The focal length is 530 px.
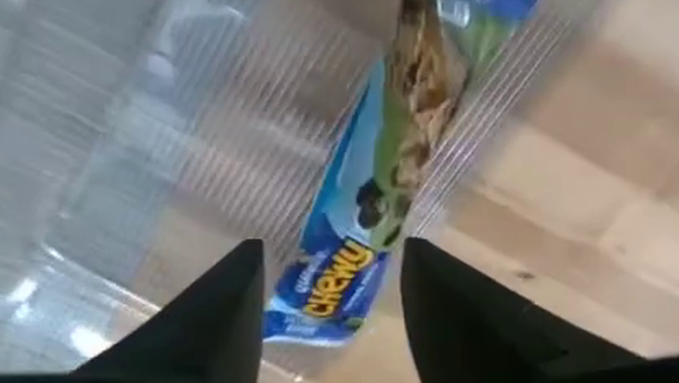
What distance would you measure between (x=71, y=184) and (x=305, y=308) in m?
0.10

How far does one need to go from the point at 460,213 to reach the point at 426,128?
0.05m

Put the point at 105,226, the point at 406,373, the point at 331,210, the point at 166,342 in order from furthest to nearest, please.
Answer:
the point at 406,373
the point at 105,226
the point at 331,210
the point at 166,342

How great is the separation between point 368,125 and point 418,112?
0.052 ft

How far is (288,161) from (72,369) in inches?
5.21

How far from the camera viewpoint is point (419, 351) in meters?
0.09

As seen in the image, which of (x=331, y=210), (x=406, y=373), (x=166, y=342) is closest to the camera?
(x=166, y=342)

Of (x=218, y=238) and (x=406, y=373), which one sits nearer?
(x=218, y=238)

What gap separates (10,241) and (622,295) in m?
0.24

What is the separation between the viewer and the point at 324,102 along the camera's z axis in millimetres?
183

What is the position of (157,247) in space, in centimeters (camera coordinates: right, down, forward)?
(-7.0, 2.2, 20.0)

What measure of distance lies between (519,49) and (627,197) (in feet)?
0.23

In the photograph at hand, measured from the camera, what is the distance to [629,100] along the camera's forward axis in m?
0.19

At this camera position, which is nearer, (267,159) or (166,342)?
(166,342)

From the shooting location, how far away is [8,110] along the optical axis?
6.99 inches

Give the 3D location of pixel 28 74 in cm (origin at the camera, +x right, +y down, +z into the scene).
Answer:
(-10.9, -4.1, 17.3)

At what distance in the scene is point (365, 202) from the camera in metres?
0.17

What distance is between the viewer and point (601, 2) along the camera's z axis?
17.7 cm

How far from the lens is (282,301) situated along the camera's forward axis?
18.6 cm

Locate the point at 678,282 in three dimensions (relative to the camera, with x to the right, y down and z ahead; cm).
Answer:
(12.8, 3.4, 21.8)

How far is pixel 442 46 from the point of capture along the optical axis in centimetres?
15.5

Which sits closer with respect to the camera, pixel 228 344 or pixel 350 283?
pixel 228 344

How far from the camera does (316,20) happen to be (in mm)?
173
